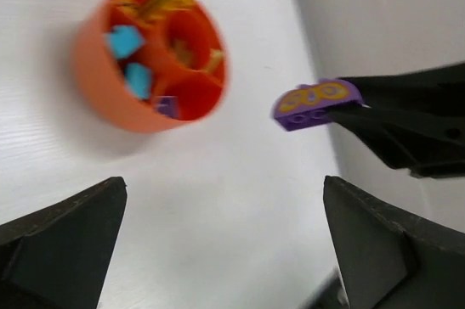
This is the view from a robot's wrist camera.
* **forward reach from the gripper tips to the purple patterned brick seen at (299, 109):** 9 cm.
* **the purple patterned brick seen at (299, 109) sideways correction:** 5 cm to the right.
